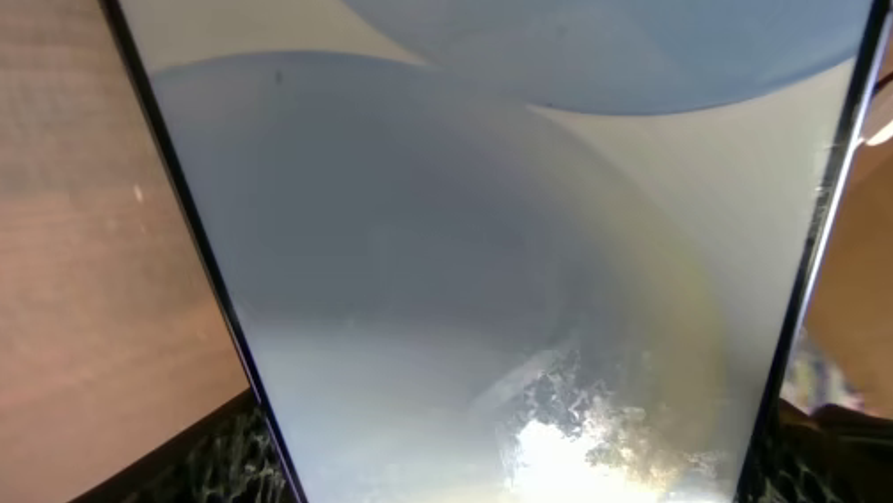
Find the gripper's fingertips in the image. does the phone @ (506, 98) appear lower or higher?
In the image, the phone @ (506, 98) appears higher than the gripper's fingertips.
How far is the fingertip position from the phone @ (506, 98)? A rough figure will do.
I'd put it at 6cm.
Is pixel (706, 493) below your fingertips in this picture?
Yes.
